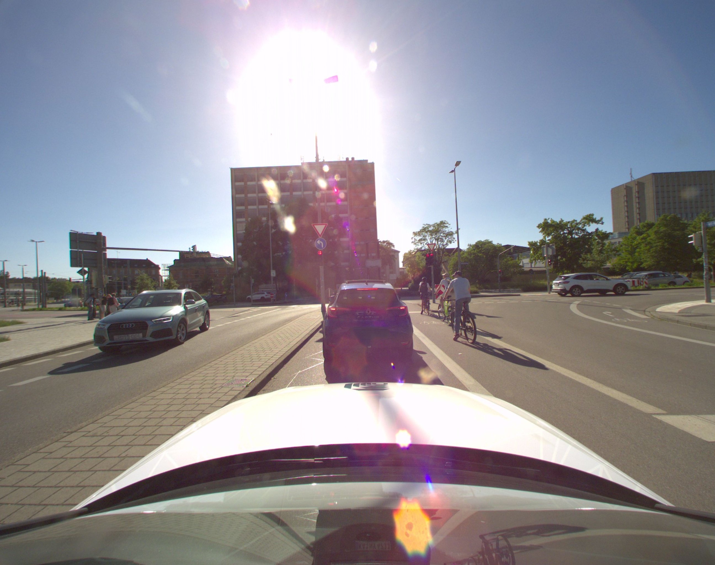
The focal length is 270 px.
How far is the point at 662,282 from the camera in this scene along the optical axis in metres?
23.9

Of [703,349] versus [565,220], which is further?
[565,220]

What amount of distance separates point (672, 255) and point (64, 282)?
11440cm

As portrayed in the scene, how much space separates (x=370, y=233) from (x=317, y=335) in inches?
2912

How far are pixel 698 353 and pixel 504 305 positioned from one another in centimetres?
988

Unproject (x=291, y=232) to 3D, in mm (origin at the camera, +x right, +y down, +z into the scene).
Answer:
(-13402, -8974, 50469)

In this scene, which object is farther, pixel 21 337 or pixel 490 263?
pixel 490 263

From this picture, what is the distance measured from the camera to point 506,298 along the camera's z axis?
66.3 feet

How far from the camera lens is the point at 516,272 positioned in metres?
47.1

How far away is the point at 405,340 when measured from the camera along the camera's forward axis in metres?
5.07

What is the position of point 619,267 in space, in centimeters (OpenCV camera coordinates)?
(5322, -283, 5534)

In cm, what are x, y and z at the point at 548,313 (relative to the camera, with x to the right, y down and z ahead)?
(794, 138, 1144)

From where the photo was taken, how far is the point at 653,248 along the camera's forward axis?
46.6 meters

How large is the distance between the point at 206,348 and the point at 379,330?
15.7 feet

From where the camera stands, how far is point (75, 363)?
612 centimetres

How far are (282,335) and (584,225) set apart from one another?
55322 mm

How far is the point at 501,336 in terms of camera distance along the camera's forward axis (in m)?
7.29

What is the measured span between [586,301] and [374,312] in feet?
50.2

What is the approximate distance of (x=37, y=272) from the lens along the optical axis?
5765 cm

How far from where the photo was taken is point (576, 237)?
140 ft

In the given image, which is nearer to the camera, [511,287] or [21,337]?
[21,337]

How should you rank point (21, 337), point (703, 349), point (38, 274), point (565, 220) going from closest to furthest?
point (703, 349) < point (21, 337) < point (565, 220) < point (38, 274)

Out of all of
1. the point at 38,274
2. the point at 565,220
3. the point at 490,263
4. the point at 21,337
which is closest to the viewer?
the point at 21,337
